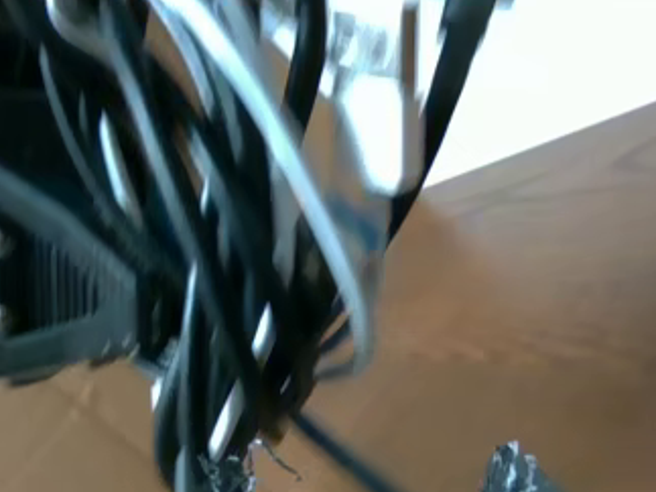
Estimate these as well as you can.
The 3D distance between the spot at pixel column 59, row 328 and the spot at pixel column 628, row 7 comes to 63.0 centimetres.
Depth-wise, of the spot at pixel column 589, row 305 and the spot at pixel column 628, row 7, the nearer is the spot at pixel column 589, row 305.
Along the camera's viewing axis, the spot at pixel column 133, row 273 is 15.5 centimetres out.
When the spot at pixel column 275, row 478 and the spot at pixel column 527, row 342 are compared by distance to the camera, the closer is the spot at pixel column 527, row 342.
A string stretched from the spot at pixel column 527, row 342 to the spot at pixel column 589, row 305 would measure 5.9 centimetres.
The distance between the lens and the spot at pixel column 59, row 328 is 17.8 centimetres.
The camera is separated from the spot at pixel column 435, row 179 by 108.2 centimetres.
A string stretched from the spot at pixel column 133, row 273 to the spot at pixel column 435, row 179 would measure 96.0 centimetres.
